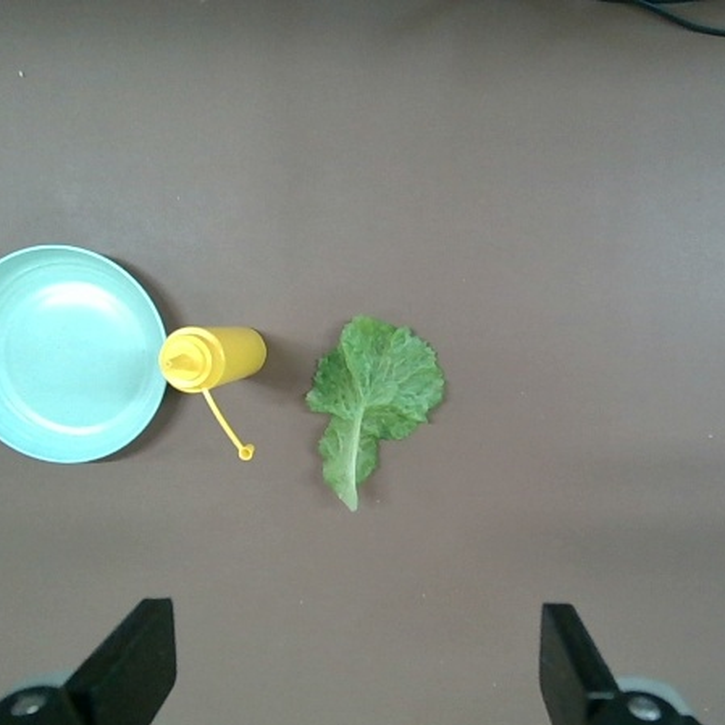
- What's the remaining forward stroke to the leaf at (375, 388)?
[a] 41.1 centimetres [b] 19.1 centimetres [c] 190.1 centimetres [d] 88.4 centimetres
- [a]
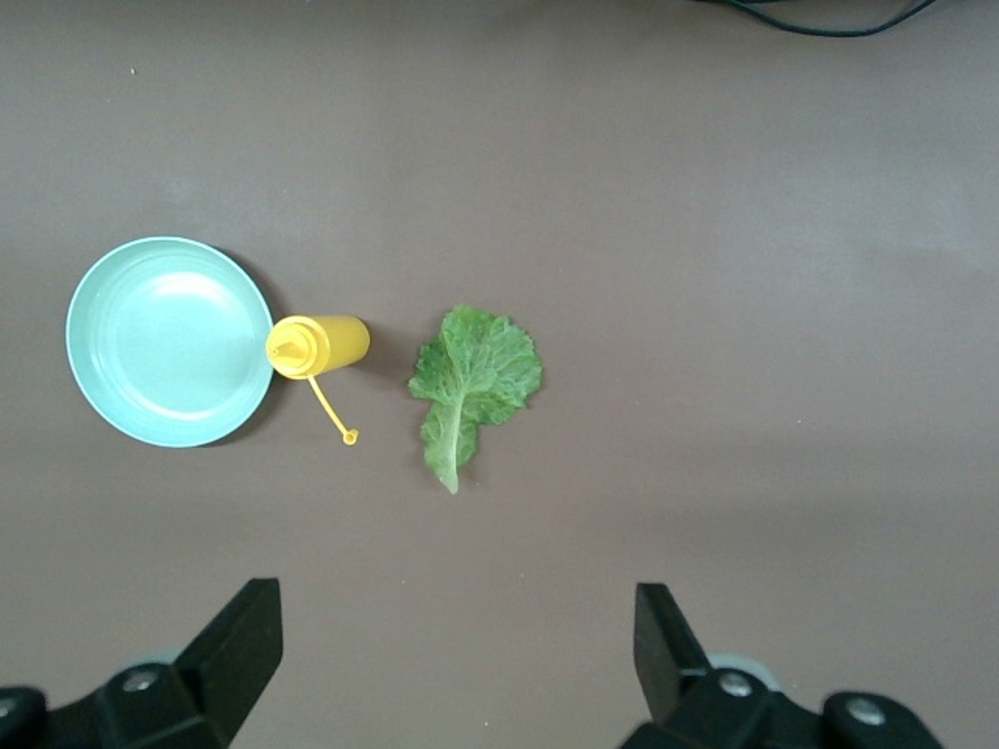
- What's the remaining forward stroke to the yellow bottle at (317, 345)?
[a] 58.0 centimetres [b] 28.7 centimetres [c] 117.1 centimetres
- [b]
